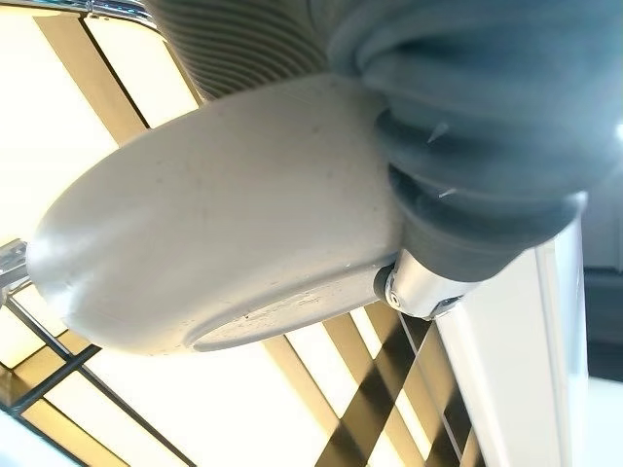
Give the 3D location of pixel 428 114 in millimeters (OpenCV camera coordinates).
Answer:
(25, -30, 68)

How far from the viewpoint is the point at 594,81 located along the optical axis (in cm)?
5.4

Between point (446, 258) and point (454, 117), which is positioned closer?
point (454, 117)

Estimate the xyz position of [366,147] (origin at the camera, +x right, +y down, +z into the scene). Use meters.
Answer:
(0.014, -0.030, 0.087)

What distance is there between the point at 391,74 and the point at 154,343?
13.2 centimetres

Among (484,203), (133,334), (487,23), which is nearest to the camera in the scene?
(487,23)

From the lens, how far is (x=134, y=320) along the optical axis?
0.383 feet

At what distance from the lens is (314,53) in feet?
0.251

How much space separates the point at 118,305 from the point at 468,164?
0.122m

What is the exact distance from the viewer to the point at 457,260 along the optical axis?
0.315 ft

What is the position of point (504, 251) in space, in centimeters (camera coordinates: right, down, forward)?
(5.2, 0.0, 8.5)

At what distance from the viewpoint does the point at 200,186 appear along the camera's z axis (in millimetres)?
91

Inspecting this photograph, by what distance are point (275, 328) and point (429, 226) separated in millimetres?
172

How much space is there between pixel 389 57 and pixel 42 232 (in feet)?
0.401

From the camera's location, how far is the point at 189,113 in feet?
0.284

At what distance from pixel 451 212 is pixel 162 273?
0.306 ft

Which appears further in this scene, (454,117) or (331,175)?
(331,175)

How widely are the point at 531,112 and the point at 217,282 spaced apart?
9.8 centimetres

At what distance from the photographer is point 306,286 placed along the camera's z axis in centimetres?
10.9

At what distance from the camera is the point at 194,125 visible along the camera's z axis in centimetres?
8.7

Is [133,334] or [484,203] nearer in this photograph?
[484,203]

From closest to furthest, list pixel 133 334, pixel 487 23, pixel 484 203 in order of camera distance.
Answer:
pixel 487 23 < pixel 484 203 < pixel 133 334

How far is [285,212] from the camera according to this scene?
93 millimetres
